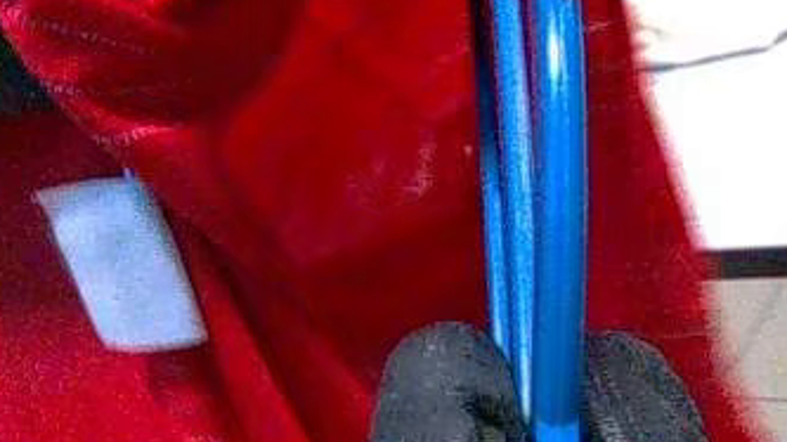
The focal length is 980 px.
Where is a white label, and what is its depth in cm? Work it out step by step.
Pixel: (126, 263)
Edges: (87, 182), (162, 350)
Span in the image = √((162 - 87)² + (350 - 182)²) = 184 px
Actual span ≈ 2.8 cm
Depth = focal length × actual span / span in the image = 980 × 2.8 / 184 = 14.9 cm
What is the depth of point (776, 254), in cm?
40.4
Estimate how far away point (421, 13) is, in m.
0.14
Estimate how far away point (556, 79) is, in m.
0.07
